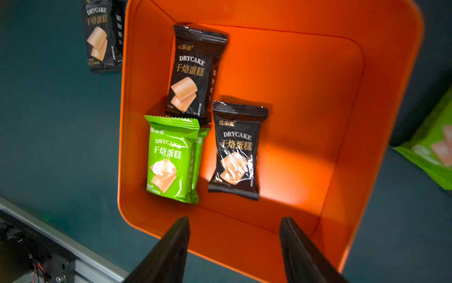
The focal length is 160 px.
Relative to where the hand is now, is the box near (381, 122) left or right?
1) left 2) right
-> 2) right
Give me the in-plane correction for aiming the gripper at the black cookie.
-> Right: 0.3 in, then up: 0.4 in.
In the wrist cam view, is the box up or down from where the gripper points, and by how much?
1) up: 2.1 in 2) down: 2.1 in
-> 1) up: 2.1 in
